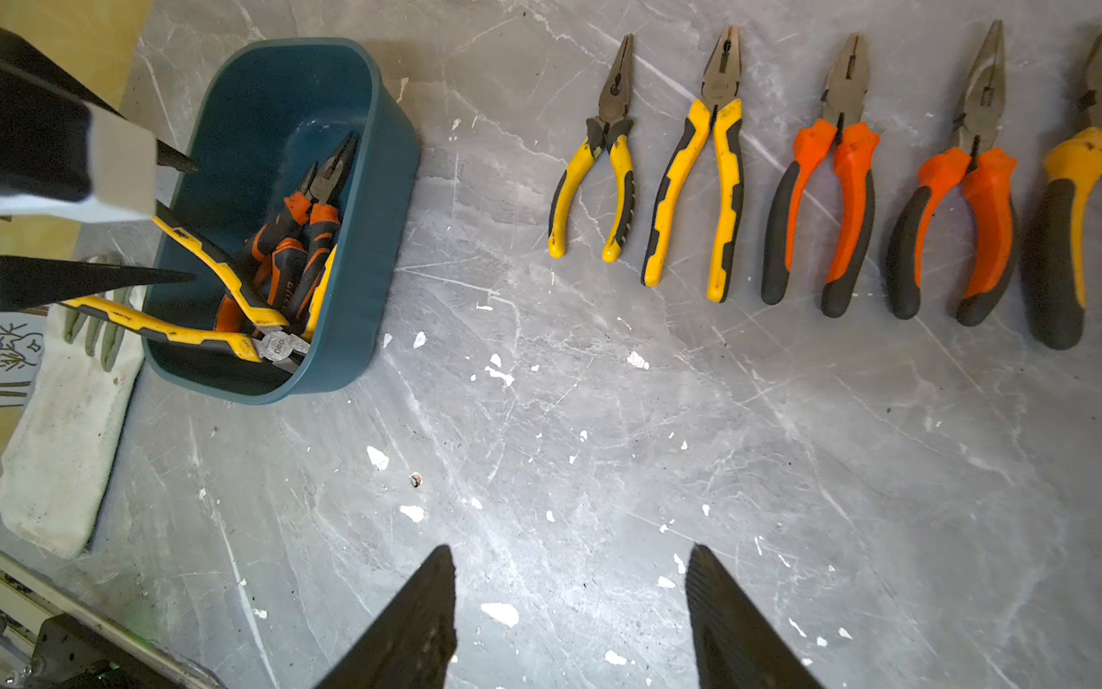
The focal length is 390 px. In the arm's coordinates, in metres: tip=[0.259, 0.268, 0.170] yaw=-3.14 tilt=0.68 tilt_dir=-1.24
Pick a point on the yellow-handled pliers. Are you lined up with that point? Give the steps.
Yellow-handled pliers: pixel (606, 127)
Spot straight below the gripper: (628, 476)
Offset right in the picture ~ -0.010 m
Offset up in the picture ~ 0.225 m
Picture right, in the arm's axes = (cos(yaw), sin(yaw)) = (cos(-3.14), sin(-3.14)) = (-1.000, -0.002)
Picture up, in the arm's axes = (-sin(yaw), cos(yaw)) = (0.002, -1.000)
Move = offset right * picture right + offset up * picture up = -0.010 * (-1.000, -0.002) + 0.225 * (0.002, -1.000) = (0.010, -0.225) m
Goal = tip + move = (0.259, 0.268) + (0.010, -0.225) = (0.269, 0.043) m
Length of the move = sqrt(0.010**2 + (-0.225)**2) = 0.225 m
Lined up (within 0.02 m)? 0.225 >= 0.02, so no
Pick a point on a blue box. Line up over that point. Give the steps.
Blue box: pixel (296, 92)
Spot straight below the gripper: (628, 476)
Offset right in the picture ~ -0.266 m
Offset up in the picture ~ 0.283 m
Picture right, in the arm's axes = (cos(yaw), sin(yaw)) = (cos(-3.14), sin(-3.14)) = (-1.000, -0.002)
Picture up, in the arm's axes = (-sin(yaw), cos(yaw)) = (0.002, -1.000)
Move = offset right * picture right + offset up * picture up = -0.266 * (-1.000, -0.002) + 0.283 * (0.002, -1.000) = (0.267, -0.282) m
Goal = tip + move = (0.259, 0.268) + (0.267, -0.282) = (0.526, -0.014) m
Length of the move = sqrt(0.267**2 + (-0.282)**2) = 0.388 m
Lined up before the move (within 0.02 m)? 0.388 >= 0.02, so no
